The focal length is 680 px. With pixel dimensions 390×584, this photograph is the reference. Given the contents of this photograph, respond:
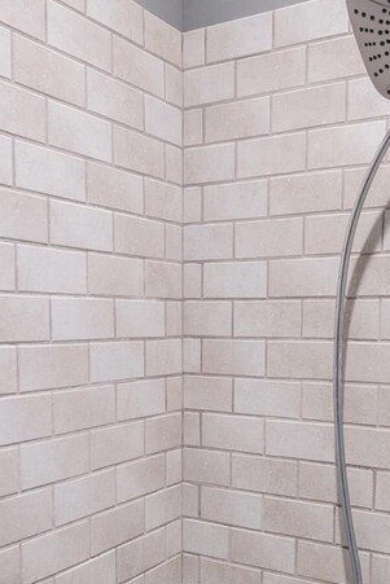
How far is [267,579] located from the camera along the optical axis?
133cm

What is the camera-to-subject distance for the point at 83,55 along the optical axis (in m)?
1.29

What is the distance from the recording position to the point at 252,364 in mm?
1391

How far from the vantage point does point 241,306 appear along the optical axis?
4.64ft

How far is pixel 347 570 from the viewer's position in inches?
48.8

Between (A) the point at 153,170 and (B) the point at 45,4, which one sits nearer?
(B) the point at 45,4

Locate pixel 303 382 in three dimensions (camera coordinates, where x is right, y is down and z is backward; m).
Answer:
(0.22, 0.18, -1.32)

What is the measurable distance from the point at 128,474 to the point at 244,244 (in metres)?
0.53

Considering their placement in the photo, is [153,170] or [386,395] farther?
[153,170]

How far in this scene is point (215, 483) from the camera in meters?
1.43

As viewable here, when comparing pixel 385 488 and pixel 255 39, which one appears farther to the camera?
pixel 255 39

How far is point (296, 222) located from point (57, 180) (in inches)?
18.1

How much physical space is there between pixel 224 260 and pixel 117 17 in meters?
0.49

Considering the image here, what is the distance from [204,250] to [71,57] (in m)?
0.44

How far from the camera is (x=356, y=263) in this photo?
1.28 metres

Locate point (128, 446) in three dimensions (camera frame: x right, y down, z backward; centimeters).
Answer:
(-13, 31, -133)

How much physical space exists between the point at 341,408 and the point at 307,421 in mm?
114

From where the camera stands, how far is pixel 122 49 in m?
1.38

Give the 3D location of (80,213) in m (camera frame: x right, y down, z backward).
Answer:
(-0.20, -0.13, -1.25)

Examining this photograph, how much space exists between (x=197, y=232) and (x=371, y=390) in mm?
511

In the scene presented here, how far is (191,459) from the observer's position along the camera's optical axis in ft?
4.82
